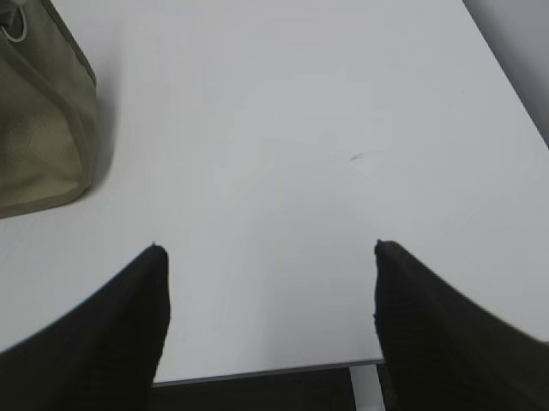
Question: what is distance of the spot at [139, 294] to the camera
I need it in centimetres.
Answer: Somewhere near 9.4 centimetres.

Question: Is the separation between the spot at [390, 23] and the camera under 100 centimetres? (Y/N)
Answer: Y

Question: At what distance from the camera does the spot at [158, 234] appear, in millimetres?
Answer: Approximately 370 millimetres.

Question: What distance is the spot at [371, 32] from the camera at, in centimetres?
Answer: Close to 49.5 centimetres.

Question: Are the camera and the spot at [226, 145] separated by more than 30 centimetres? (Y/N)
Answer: Y

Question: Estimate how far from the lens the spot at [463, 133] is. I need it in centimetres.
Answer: It's about 39.9 centimetres away.

